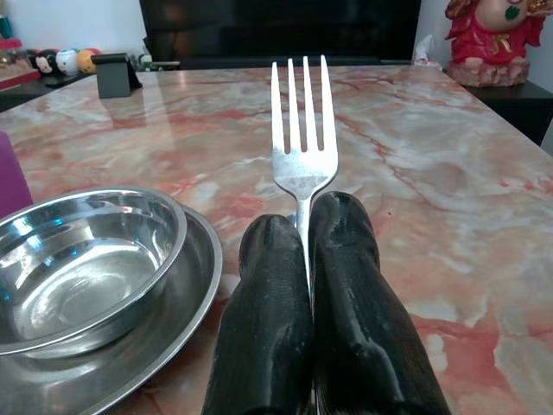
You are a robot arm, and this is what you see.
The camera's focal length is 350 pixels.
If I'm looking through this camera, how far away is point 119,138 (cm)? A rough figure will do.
In camera coordinates, point 119,138 has a depth of 49 centimeters.
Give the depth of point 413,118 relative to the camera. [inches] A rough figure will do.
The depth of point 413,118 is 20 inches.
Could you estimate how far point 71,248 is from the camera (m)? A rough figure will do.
Seen from the camera, point 71,248 lies at a depth of 0.25 meters.
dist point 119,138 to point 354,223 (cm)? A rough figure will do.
Point 119,138 and point 354,223 sit about 48 centimeters from each other.
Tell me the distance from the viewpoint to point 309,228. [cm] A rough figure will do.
The distance between the lens and point 309,228 is 10 centimeters.
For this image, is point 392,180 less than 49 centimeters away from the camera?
yes
